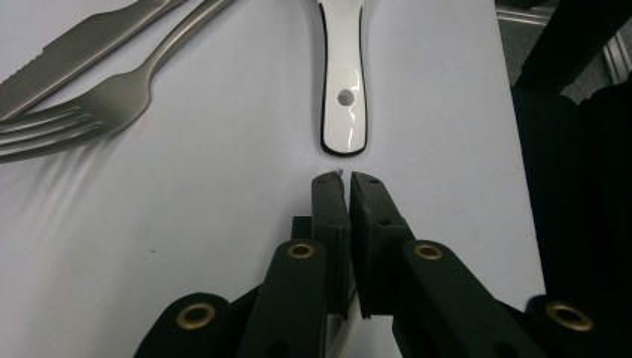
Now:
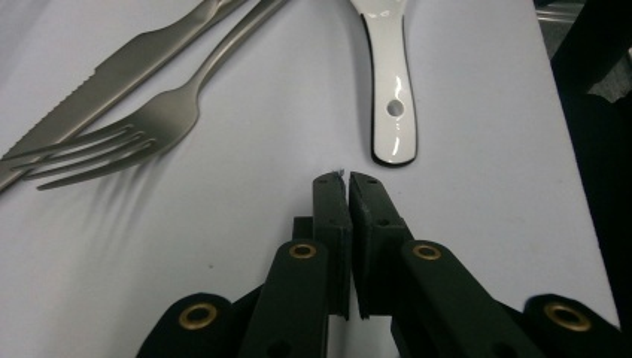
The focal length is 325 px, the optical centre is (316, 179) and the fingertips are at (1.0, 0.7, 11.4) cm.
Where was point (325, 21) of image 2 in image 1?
[286, 10]
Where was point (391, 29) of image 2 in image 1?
[347, 18]
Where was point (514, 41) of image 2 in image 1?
[472, 37]
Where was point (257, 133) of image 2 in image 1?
[209, 119]
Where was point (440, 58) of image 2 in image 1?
[398, 51]
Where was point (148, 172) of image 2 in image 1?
[94, 155]
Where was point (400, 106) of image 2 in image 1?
[351, 96]
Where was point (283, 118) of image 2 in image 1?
[237, 105]
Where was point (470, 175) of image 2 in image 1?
[418, 166]
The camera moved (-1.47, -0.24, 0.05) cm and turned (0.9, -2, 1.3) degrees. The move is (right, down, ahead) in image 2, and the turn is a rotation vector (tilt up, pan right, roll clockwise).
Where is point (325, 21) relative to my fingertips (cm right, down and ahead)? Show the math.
Same point in image 1: (286, 10)
Lens distortion: small
Corrected for the turn = (286, 10) rotated by (-0.9, 2, -1.3) degrees = (294, 17)
Disparity in x = 294 − 325 = -31 px
Pixels from centre = 294 − 316 = -22 px
Depth = (focal length × move right − pixels from centre × move ahead) ÷ disparity = (325 × (-1.47) − (-22) × 0.05) ÷ (-31) = (-477.75 − (-1.1)) ÷ (-31) = -476.65 ÷ (-31) = 15.4 cm
Right of the camera = (x − centre x) × depth ÷ focal length = (325 − 316) × 15.4 ÷ 325 = 0.4 cm
Down from the camera = (y − centre y) × depth ÷ focal length = (21 − 179) × 15.4 ÷ 325 = -7.5 cm
From the fingertips = (right, down, depth) − fingertips = (0.4, -7.5, 15.4) − (1.0, 0.7, 11.4) = (-0.6, -8.2, 4.0) cm
Is that point where the fingertips would close? no
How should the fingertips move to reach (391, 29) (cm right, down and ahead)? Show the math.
Same point in image 1: (347, 18)
Lens distortion: small
Corrected for the turn = (347, 18) rotated by (-0.9, 2, -1.3) degrees = (355, 23)
Disparity in x = 355 − 391 = -36 px
Pixels from centre = 355 − 316 = 39 px
Depth = (focal length × move right − pixels from centre × move ahead) ÷ disparity = (325 × (-1.47) − 39 × 0.05) ÷ (-36) = (-477.75 − 1.95) ÷ (-36) = -479.7 ÷ (-36) = 13.3 cm
Right of the camera = (x − centre x) × depth ÷ focal length = (391 − 316) × 13.3 ÷ 325 = 3.1 cm
Down from the camera = (y − centre y) × depth ÷ focal length = (29 − 179) × 13.3 ÷ 325 = -6.1 cm
From the fingertips = (right, down, depth) − fingertips = (3.1, -6.1, 13.3) − (1.0, 0.7, 11.4) = (2.1, -6.8, 1.9) cm
Is that point where the fingertips would close? no
